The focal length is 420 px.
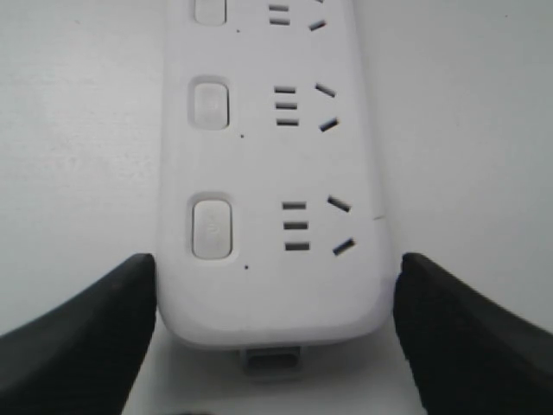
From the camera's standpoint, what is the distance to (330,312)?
0.117 metres

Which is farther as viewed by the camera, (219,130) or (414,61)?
(414,61)

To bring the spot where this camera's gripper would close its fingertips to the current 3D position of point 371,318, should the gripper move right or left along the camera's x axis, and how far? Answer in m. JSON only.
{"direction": "right", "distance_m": 0.025}

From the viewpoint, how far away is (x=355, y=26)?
15.8 cm

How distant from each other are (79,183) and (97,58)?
0.180 feet

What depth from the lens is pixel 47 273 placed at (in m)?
0.142

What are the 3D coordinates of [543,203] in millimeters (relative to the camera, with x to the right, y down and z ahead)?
(109, 6, 175)

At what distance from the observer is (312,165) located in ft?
0.429

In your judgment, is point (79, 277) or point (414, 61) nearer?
point (79, 277)

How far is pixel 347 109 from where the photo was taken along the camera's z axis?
14.1 cm

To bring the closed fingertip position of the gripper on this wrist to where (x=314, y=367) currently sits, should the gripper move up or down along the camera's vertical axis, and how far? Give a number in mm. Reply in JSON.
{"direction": "down", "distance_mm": 27}

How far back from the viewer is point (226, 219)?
0.122 meters

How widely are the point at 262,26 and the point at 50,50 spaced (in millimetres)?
90

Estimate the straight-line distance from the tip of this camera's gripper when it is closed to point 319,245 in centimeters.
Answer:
1.9

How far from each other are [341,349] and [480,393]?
0.071 meters

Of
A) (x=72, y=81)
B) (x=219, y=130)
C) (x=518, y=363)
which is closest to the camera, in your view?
(x=518, y=363)

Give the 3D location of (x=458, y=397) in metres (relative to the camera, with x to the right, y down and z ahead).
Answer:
(0.037, 0.042, 0.087)

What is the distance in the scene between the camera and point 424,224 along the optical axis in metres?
0.165

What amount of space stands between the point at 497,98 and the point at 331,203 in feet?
0.367

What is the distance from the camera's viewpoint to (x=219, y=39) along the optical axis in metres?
0.144

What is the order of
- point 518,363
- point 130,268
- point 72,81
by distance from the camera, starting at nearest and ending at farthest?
1. point 518,363
2. point 130,268
3. point 72,81

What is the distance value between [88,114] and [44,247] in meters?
0.053

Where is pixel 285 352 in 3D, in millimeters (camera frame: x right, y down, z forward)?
(3, 51, 132)

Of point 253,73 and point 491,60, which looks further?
point 491,60

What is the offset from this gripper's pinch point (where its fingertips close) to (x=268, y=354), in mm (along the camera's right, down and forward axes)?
(-4, 20, 12)

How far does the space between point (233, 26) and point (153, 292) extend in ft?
0.299

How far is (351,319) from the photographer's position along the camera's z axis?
0.385 ft
